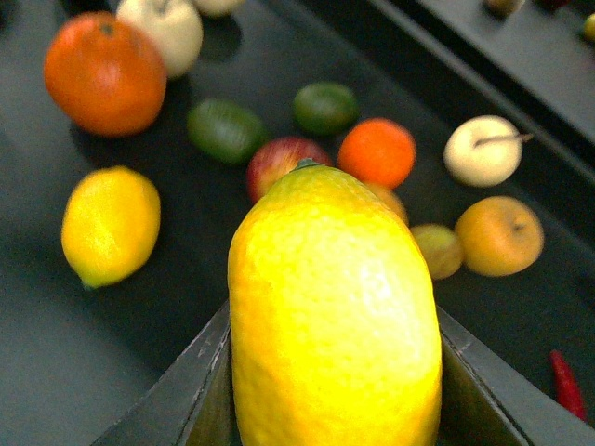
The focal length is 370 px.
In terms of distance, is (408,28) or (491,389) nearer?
(491,389)

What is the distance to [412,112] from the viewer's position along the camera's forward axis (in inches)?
20.81

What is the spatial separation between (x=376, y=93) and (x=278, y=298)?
507 mm

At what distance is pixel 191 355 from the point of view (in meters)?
0.071

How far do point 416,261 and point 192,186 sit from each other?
30.0 centimetres

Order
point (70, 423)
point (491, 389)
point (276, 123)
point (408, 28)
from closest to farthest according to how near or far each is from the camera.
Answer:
point (491, 389), point (70, 423), point (276, 123), point (408, 28)

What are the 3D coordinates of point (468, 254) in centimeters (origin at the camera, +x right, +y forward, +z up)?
(18.6, 40.2, -2.9)

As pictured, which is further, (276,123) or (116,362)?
(276,123)

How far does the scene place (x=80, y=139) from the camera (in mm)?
336

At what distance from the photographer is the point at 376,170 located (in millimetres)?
377

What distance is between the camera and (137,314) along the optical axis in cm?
28.3

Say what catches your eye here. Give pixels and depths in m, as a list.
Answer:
- dark tier (56, 373): 0.249 m
- lemon (336, 315): 0.068 m

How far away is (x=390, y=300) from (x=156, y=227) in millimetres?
251

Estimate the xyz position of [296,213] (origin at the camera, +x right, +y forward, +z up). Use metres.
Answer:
(0.000, 0.078, 0.003)

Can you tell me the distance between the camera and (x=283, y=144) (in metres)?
0.330

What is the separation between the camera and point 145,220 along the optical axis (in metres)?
0.274

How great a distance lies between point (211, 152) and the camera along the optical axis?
35.6 cm

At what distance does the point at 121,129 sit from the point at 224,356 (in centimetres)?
31.0
